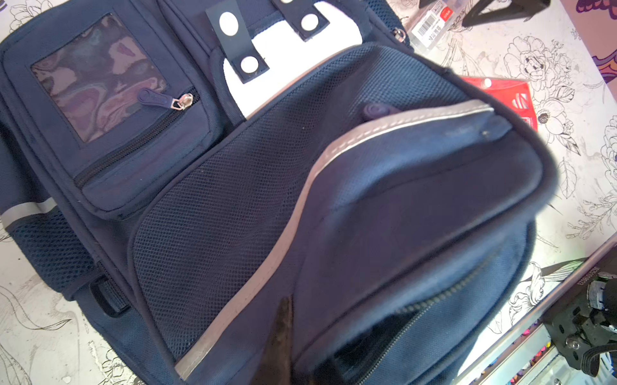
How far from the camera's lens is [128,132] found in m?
0.169

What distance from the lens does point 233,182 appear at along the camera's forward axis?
0.152 m

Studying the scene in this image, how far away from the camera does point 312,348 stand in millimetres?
68

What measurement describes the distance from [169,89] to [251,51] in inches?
2.81

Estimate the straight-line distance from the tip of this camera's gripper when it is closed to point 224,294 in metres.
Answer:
0.062

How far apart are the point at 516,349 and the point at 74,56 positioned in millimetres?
558

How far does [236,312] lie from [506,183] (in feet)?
0.433

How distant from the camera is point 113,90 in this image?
0.174 meters

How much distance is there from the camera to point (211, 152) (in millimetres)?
157

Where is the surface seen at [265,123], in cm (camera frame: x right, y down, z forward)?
(-2.3, -4.4, 15.7)

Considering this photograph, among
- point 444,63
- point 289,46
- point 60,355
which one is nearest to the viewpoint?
point 289,46

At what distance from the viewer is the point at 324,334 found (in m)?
0.067

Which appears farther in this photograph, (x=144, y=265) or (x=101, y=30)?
(x=101, y=30)

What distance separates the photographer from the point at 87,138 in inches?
6.59

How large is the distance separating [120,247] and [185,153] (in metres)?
0.077

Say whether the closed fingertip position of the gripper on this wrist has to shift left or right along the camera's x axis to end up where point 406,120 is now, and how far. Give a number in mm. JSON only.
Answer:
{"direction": "right", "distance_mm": 42}

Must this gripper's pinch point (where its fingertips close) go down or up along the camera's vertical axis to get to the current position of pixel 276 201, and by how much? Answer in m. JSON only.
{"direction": "up", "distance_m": 0.042}

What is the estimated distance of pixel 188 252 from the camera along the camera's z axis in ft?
0.474

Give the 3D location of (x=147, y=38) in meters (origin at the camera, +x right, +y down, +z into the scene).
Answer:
(-0.124, -0.116, 0.179)

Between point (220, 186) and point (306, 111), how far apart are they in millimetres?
78

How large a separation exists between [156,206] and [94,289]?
0.078 meters

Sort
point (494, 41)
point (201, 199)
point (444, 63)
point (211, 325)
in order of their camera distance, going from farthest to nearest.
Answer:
point (494, 41), point (444, 63), point (201, 199), point (211, 325)

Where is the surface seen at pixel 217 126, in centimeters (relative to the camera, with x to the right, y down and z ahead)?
(-5.9, -4.3, 16.2)

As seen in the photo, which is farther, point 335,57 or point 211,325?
point 335,57

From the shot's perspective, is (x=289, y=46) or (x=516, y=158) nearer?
(x=516, y=158)

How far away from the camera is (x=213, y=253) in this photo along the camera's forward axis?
0.145m

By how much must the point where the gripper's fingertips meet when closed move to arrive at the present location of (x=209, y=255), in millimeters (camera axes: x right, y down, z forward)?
(-57, -8, 50)
